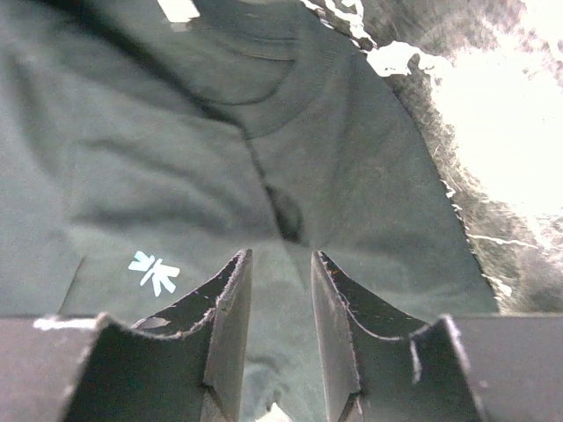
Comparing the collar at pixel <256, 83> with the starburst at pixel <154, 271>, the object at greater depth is the starburst.
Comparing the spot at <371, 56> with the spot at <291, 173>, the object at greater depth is the spot at <291, 173>.
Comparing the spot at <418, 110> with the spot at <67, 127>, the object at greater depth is the spot at <67, 127>.
